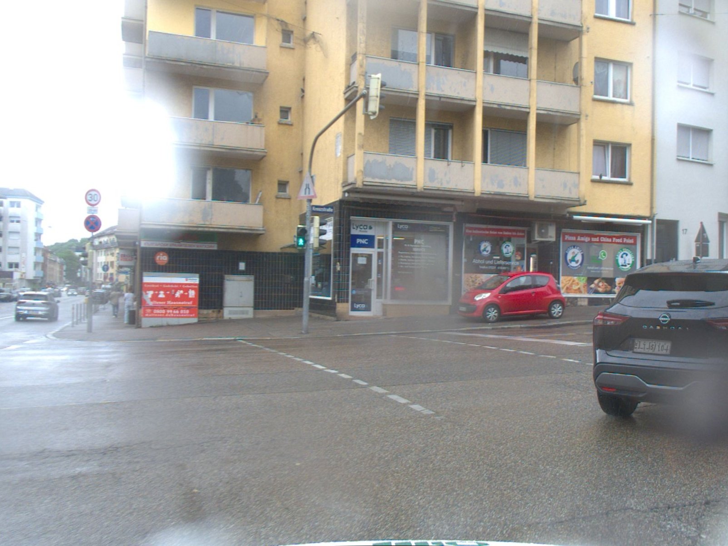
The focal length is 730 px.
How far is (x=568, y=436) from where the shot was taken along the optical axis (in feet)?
22.2

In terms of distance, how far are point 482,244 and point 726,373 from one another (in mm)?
20012

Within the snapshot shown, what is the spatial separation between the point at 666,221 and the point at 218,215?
691 inches

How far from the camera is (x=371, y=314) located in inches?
987

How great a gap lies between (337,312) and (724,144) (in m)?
18.3

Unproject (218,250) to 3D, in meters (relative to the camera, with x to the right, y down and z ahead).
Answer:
(-5.68, -0.83, 28.89)

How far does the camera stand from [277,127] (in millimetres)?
29659

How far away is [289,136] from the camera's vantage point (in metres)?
29.8

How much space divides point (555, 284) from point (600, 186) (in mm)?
5798

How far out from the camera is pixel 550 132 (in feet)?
87.2

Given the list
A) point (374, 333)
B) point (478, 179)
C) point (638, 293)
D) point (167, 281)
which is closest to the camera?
point (638, 293)

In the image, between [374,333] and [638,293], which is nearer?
[638,293]

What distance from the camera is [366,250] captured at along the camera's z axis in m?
25.0

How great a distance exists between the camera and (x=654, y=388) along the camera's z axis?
6.30 metres

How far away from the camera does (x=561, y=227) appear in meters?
27.1

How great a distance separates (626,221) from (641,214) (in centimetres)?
87

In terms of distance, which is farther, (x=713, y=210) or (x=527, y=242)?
(x=713, y=210)

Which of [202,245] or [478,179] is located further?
[202,245]

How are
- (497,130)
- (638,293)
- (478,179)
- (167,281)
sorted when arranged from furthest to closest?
(167,281) > (497,130) > (478,179) > (638,293)

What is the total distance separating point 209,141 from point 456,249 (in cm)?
1001

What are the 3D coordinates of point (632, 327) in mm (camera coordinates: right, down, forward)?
(2481, 484, 6715)

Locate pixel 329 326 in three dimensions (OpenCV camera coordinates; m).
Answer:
(-1.04, 1.54, 22.14)

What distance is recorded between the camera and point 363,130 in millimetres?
22863
